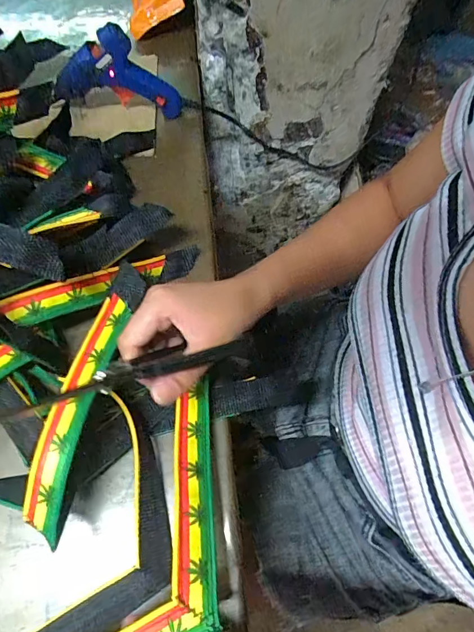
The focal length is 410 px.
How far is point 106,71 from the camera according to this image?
1.394 ft

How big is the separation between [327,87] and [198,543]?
0.46 m

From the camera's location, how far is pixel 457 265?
227 mm

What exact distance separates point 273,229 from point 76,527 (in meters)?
0.53

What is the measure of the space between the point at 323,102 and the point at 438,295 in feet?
1.10

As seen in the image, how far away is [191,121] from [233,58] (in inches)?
3.19

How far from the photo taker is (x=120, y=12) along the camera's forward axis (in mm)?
685

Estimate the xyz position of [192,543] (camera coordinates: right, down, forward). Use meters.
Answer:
(-0.027, 0.139, 0.253)

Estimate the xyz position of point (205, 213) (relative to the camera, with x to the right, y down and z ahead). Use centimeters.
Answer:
(-3.2, -10.4, 42.0)

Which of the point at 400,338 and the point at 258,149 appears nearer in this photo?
the point at 400,338

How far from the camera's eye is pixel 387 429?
0.26 meters

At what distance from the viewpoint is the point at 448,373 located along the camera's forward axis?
0.729 feet

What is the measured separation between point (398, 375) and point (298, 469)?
0.23 meters

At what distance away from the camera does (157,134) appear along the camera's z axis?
450 mm

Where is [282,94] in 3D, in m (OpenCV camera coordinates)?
(0.051, -0.245, 0.456)

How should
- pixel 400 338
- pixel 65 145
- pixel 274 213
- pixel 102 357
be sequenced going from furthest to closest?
pixel 274 213
pixel 65 145
pixel 102 357
pixel 400 338

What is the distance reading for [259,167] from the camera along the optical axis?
1.832 feet

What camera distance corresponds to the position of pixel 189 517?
10.36 inches

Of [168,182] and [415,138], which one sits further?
[415,138]

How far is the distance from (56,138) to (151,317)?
0.24 meters

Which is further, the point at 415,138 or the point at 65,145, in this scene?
the point at 415,138

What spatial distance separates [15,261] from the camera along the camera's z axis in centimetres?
27.8

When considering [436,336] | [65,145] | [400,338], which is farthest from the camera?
[65,145]
